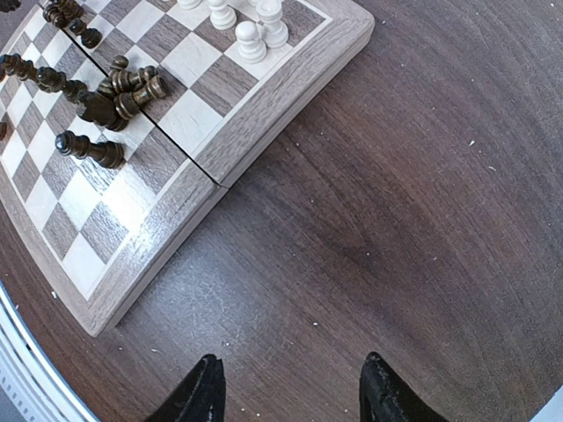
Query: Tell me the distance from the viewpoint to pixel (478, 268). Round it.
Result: approx. 17 cm
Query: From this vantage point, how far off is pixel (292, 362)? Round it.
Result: approx. 18 cm
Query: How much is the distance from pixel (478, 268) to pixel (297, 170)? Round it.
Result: approx. 14 cm
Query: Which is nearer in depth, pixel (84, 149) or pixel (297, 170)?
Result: pixel (84, 149)
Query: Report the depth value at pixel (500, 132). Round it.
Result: approx. 17 cm
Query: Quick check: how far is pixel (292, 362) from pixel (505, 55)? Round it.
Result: approx. 28 cm
